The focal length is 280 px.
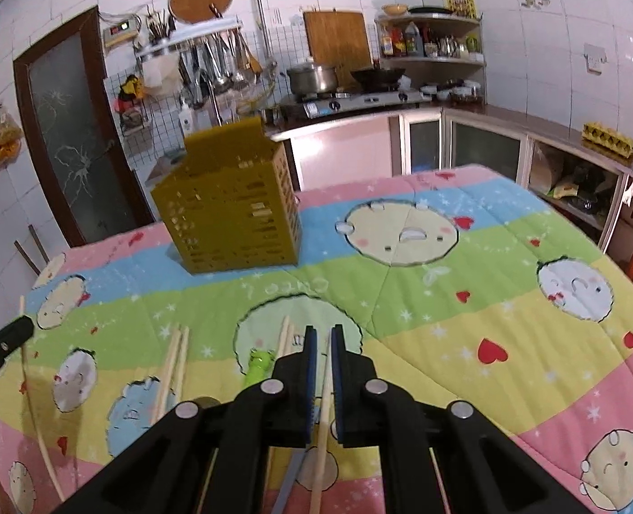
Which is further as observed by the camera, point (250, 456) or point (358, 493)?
point (358, 493)

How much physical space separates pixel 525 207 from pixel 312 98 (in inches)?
46.50

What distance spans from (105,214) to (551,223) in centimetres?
196.3

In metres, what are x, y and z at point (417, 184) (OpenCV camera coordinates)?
(0.163, -0.119, 0.421)

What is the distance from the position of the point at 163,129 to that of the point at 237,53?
592 millimetres

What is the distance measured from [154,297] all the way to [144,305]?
0.018 metres

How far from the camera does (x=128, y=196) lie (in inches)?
53.80

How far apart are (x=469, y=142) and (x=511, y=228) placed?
4.150 feet

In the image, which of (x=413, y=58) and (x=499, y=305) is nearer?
(x=499, y=305)

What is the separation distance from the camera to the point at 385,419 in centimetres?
6.4

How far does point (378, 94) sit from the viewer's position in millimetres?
1209

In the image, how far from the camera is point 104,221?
1.360 meters

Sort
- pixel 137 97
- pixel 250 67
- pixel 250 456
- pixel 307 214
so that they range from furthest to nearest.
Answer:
pixel 250 67 > pixel 137 97 > pixel 307 214 > pixel 250 456

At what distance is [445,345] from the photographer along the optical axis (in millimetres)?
198

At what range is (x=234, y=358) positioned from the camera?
0.745 feet

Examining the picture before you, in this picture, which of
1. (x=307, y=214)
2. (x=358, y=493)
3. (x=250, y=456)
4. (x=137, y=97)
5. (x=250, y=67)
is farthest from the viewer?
(x=250, y=67)

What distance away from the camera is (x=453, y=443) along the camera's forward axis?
0.171 feet

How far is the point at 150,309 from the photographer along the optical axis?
295 mm

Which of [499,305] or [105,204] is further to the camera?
[105,204]

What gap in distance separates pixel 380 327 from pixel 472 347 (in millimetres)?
81

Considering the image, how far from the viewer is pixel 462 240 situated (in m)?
0.293

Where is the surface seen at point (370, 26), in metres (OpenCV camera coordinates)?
(0.361, -1.586, 1.391)

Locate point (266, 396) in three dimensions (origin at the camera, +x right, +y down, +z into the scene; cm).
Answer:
(-1.5, 4.0, 7.1)
